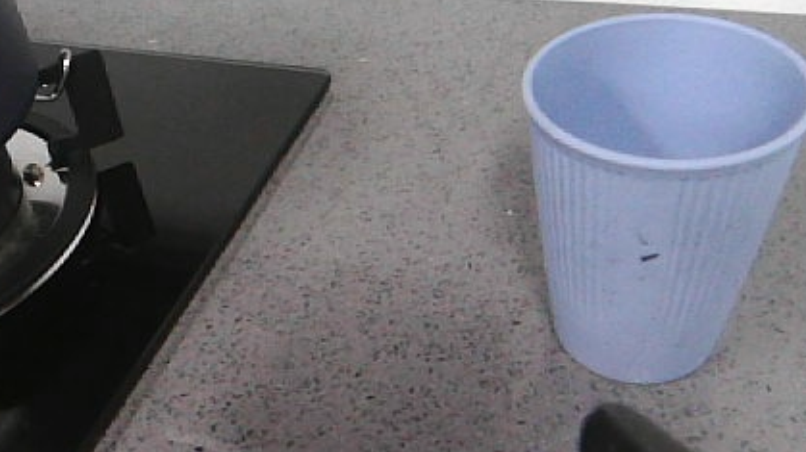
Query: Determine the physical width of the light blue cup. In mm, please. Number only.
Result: 75
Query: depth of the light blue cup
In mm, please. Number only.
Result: 312
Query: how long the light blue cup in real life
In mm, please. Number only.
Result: 120
